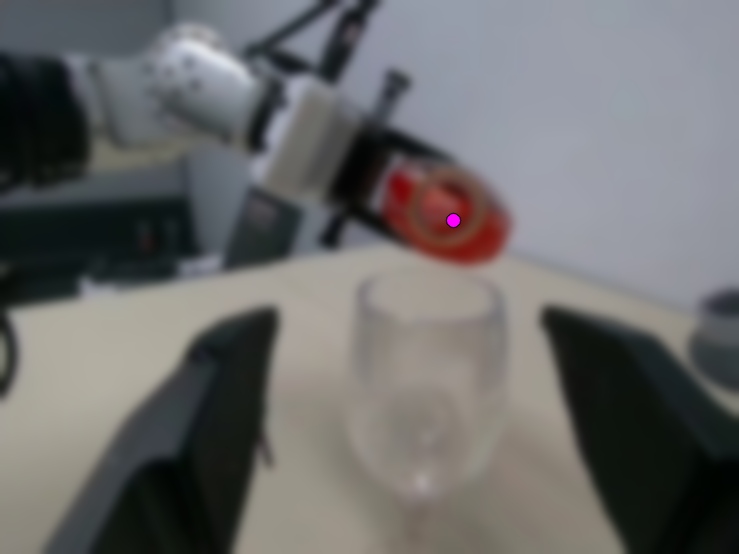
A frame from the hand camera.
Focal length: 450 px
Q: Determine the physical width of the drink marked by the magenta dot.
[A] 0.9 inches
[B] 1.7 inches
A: B
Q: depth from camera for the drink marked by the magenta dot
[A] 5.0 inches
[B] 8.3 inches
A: B
